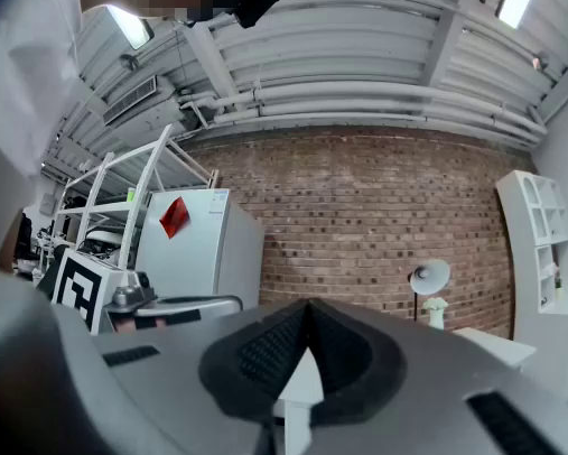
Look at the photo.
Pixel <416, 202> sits 104.3 centimeters from the camera.
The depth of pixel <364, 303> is 99.1 centimeters.
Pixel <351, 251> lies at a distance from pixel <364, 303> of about 35.8 centimeters.
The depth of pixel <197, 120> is 168.0 centimeters.
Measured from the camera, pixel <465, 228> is 87.8 centimeters away.
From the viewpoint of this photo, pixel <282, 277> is 117.0 centimeters away.
